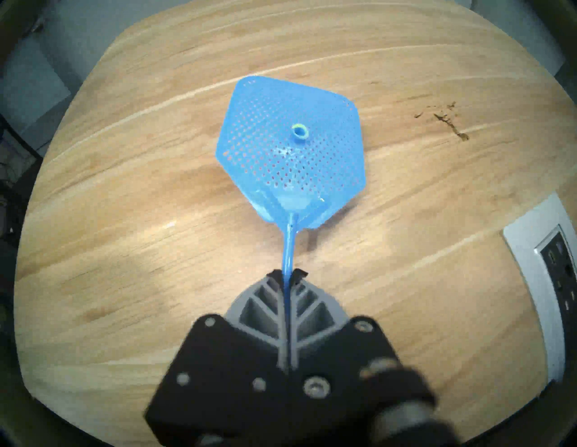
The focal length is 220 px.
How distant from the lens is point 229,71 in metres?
0.263

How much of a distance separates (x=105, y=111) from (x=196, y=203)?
0.235m

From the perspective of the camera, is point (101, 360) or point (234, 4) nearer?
point (101, 360)

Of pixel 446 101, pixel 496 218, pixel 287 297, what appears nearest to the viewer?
pixel 287 297

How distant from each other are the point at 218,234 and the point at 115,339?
112mm

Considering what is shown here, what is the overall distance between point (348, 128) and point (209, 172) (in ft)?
0.408

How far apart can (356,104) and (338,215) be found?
5.14 inches

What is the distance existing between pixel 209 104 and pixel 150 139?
0.247 feet

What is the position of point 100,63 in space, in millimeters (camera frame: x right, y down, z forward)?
(-381, -319, 348)

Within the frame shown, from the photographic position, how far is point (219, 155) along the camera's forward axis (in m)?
0.144

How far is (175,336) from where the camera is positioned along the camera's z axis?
139 mm

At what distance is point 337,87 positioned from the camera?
0.231 m

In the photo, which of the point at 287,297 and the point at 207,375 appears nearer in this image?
the point at 207,375

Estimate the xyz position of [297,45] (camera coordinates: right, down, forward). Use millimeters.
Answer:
(17, -243, 279)

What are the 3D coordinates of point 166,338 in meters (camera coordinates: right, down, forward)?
(-0.082, 0.083, 0.139)

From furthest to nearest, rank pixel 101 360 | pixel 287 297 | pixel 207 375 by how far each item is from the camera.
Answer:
1. pixel 101 360
2. pixel 287 297
3. pixel 207 375

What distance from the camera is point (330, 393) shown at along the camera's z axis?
0.047 metres

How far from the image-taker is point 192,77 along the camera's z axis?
265 mm

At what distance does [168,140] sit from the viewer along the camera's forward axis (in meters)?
0.218

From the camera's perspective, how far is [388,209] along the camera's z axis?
166mm

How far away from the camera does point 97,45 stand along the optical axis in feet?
3.116

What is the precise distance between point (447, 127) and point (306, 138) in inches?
6.30

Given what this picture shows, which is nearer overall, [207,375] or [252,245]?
[207,375]
